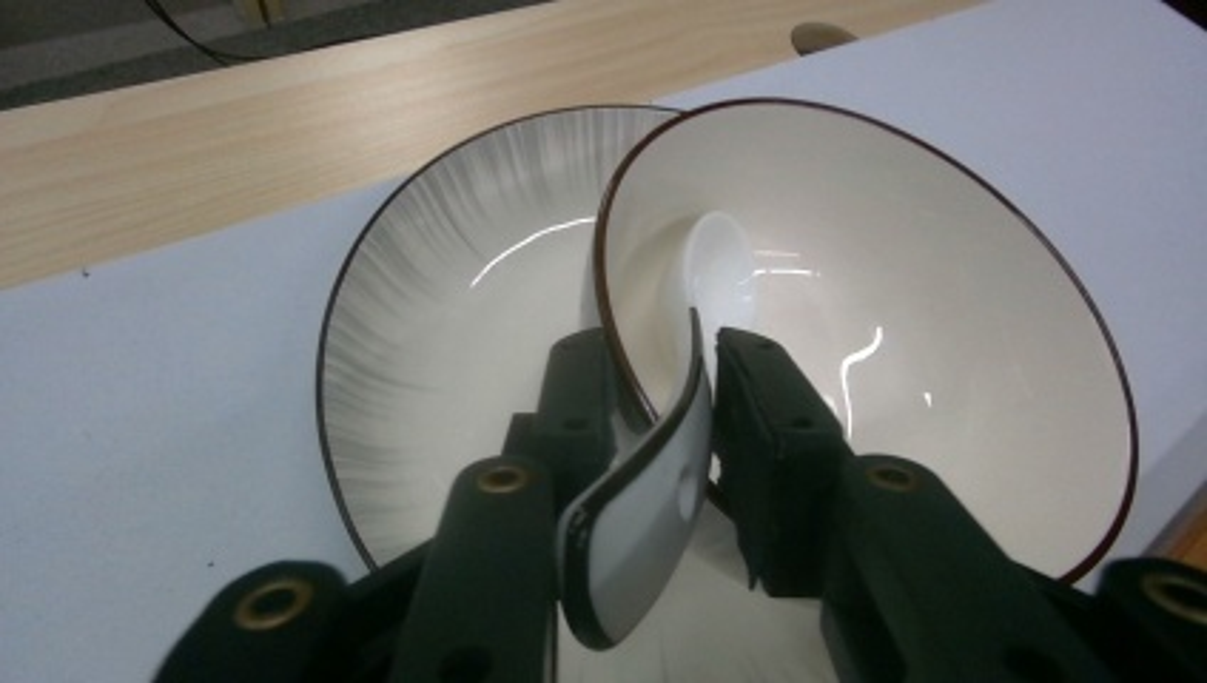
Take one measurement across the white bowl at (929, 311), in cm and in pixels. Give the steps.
Actual size ~ 11.2 cm
Opposite edges: (604, 200), (1131, 417)
Size in pixels = sqrt((1131 - 604)**2 + (417 - 200)**2) = 570 px
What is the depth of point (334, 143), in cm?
24.3
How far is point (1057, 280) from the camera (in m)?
0.140
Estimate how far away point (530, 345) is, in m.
0.183
